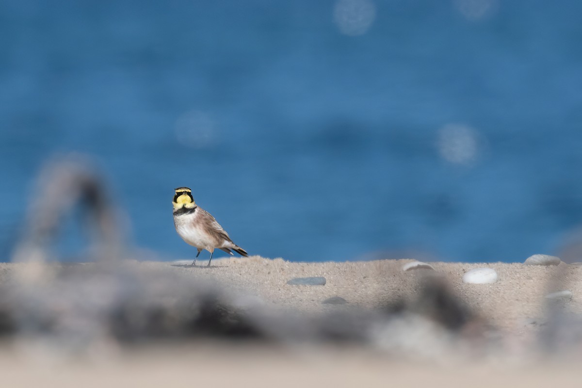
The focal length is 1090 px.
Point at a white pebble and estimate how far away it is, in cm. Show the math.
Location: (480, 276)
Edges: (462, 277), (496, 275)
Size in the image = √((496 − 462)² + (277 − 275)²) = 34 px
Real size ≈ 5.9 cm
Depth = focal length × real size / size in the image = 1090 × 5.9 / 34 = 189.1 cm
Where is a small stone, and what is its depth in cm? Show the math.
Location: (308, 281)
Edges: (287, 282), (325, 280)
Size in the image = √((325 − 287)² + (282 − 280)²) = 38 px
Real size ≈ 6.2 cm
Depth = focal length × real size / size in the image = 1090 × 6.2 / 38 = 177.8 cm
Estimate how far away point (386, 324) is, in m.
1.252
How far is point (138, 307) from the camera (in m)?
1.235
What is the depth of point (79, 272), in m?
1.242
